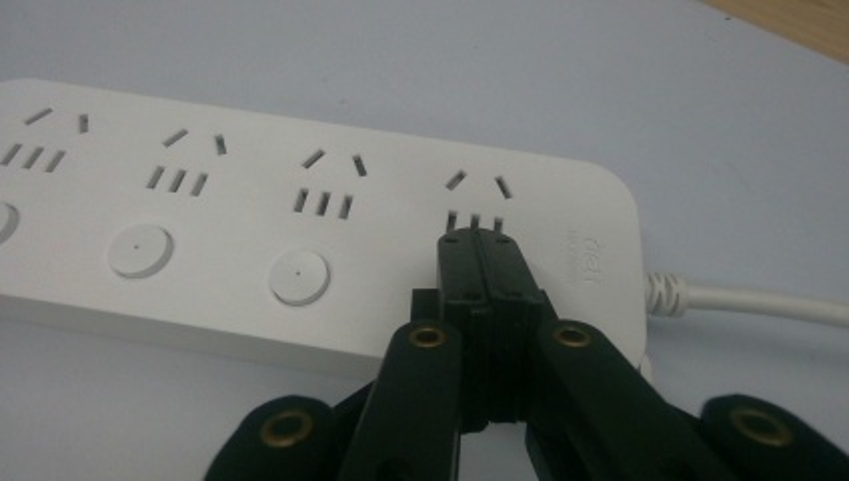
**Question:** need width of the round button at <299, 281>
Answer in a sentence.
**Answer:** The span of the round button at <299, 281> from edge to edge is 0.6 in.

**Question:** How far away from the viewer does the power strip at <217, 229> sit? Answer in a sentence.
**Answer:** The scene depth at the power strip at <217, 229> is 4.5 in.

